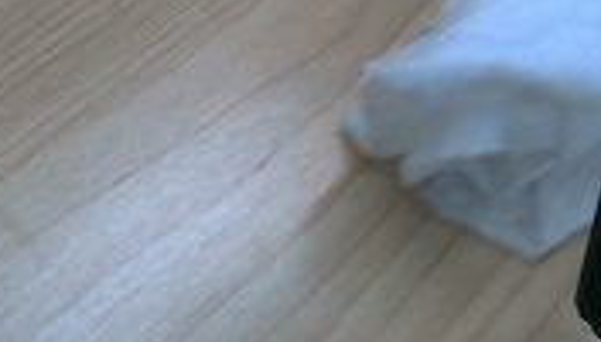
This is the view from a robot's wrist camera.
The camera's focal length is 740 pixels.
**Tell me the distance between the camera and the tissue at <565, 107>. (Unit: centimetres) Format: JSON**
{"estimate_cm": 10.6}

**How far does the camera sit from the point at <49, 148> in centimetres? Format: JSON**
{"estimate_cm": 12.7}

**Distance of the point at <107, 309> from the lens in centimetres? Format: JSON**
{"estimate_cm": 11.7}

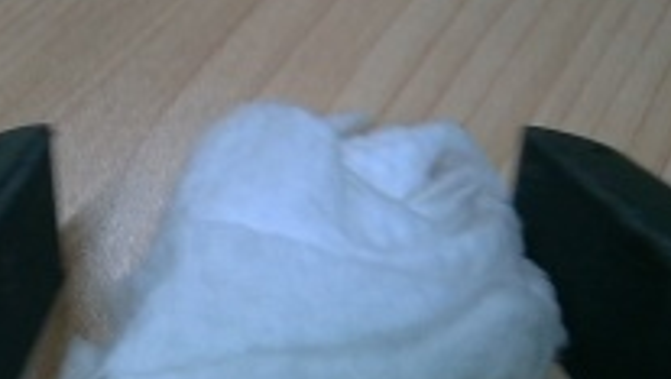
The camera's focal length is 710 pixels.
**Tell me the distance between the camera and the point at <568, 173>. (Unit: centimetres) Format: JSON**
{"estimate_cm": 8.8}

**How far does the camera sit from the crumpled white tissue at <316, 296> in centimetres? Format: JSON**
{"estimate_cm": 6.8}

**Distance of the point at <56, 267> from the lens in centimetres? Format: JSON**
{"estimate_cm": 9.2}

